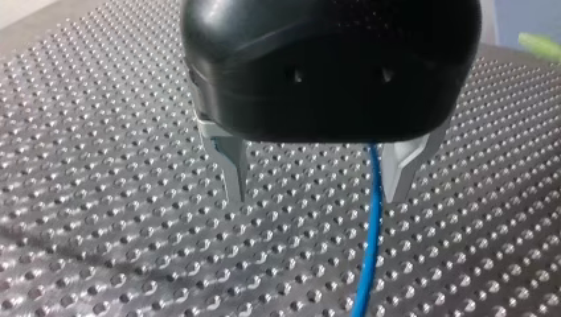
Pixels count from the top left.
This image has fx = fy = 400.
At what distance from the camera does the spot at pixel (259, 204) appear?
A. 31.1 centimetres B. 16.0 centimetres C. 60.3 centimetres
A.
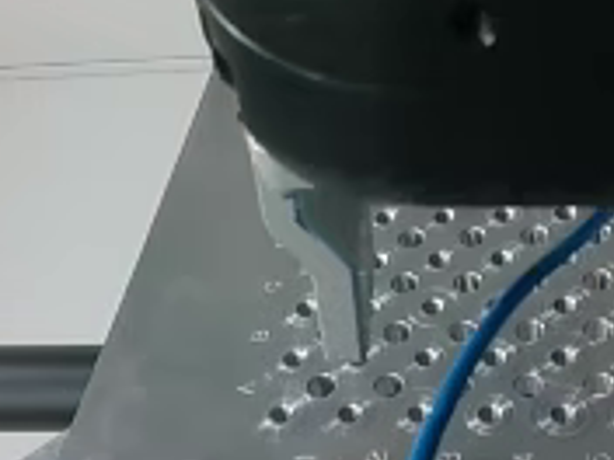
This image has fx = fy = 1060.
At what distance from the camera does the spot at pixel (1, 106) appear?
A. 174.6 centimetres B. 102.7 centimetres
A.
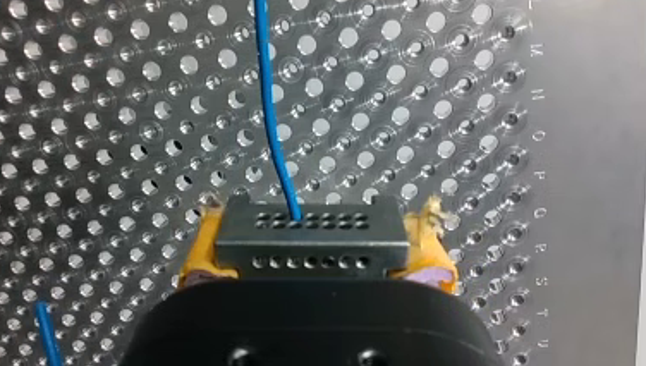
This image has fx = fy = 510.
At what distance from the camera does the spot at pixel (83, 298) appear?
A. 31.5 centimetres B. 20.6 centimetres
A.
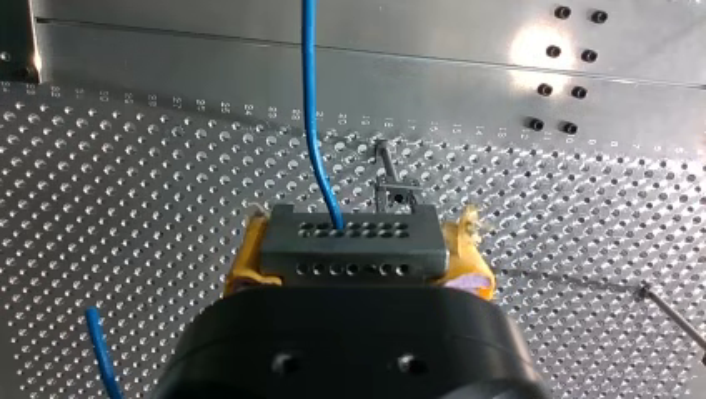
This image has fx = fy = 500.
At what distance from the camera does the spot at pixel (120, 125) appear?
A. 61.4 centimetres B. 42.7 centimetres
B.
